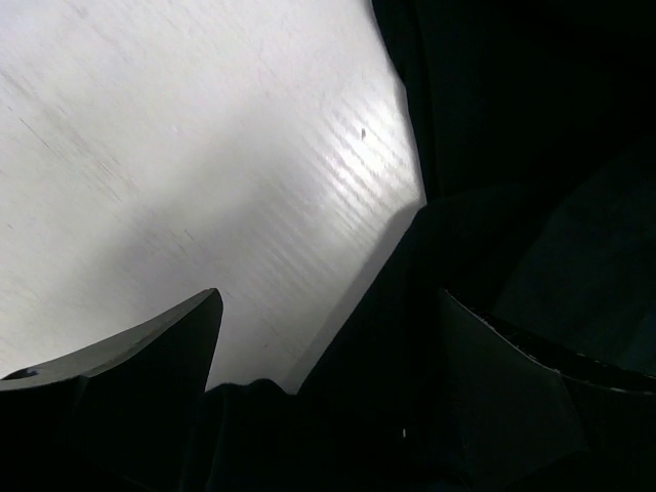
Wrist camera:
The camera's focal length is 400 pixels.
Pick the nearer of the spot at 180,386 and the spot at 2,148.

The spot at 180,386 is nearer.

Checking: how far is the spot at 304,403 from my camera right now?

Its depth is about 160 millimetres.

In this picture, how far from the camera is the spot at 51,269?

Approximately 161 millimetres.

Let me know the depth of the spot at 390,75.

Around 164 millimetres.

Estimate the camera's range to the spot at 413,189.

Around 170 millimetres.

